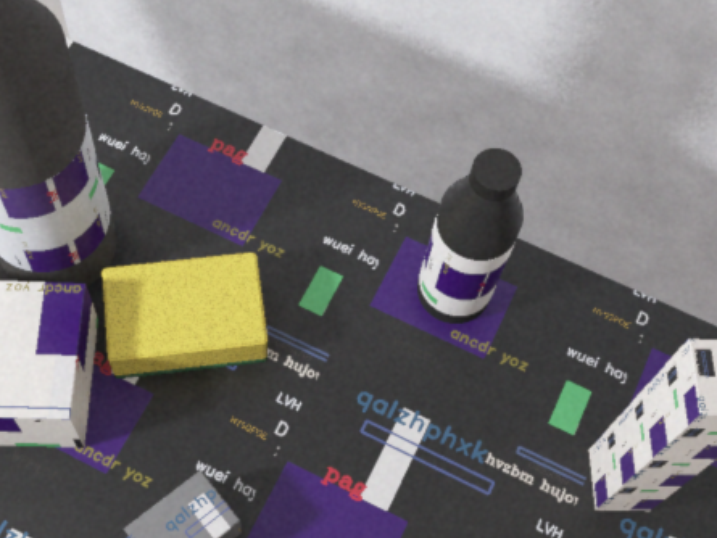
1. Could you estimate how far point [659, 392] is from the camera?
Close to 25.2 inches.
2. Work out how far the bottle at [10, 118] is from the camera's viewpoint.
23.6 inches or so.
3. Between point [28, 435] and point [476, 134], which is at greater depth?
Point [476, 134] is further.
